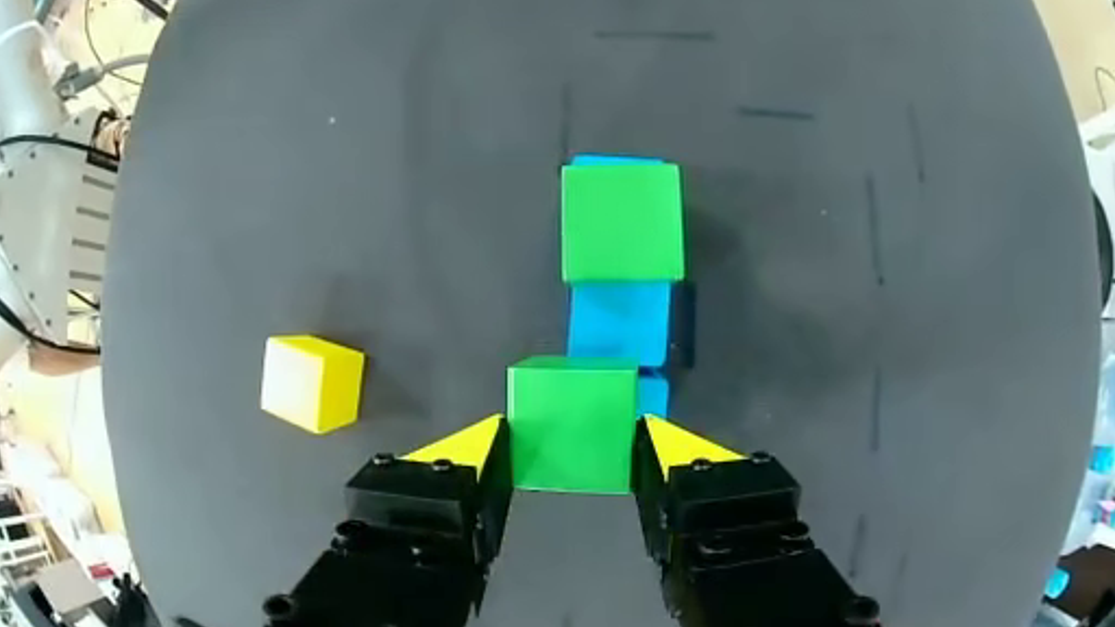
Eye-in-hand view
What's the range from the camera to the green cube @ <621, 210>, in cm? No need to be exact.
11 centimetres
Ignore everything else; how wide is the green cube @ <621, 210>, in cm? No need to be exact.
3 centimetres
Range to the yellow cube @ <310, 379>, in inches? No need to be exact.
5 inches
